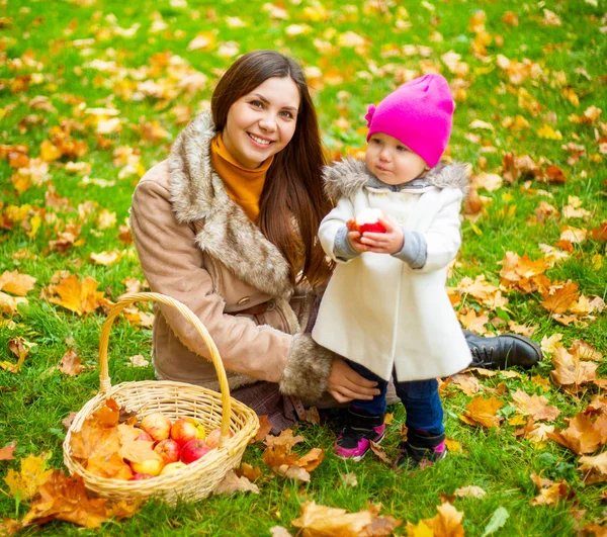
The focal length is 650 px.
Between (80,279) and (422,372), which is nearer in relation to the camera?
(422,372)

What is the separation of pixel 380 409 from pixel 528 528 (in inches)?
26.1

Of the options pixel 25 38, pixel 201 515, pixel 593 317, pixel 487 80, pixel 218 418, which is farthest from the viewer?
pixel 25 38

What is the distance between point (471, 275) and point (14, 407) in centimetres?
224

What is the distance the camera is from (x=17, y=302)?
311 centimetres

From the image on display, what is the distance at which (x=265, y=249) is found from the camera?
246cm

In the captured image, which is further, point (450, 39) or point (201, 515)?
point (450, 39)

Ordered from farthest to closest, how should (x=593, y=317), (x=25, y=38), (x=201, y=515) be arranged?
(x=25, y=38)
(x=593, y=317)
(x=201, y=515)

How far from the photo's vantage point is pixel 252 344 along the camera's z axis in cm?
239

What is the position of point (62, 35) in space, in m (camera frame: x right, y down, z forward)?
(-2.37, -2.29, 6.39)

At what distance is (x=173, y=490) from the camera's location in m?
1.97

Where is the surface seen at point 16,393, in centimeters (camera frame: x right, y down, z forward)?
(-115, 50, 260)

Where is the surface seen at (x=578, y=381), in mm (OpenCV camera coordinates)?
(1108, 457, 2621)

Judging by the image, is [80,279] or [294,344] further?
[80,279]

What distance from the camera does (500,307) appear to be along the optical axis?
10.3 feet

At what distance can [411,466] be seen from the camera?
7.46 ft

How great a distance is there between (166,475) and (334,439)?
757mm

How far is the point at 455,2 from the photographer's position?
6.58 metres

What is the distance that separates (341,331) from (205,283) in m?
0.55

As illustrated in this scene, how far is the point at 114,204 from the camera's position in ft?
13.3

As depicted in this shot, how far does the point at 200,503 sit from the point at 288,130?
131 centimetres

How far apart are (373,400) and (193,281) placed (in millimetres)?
798

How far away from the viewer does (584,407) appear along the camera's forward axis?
2.53 meters
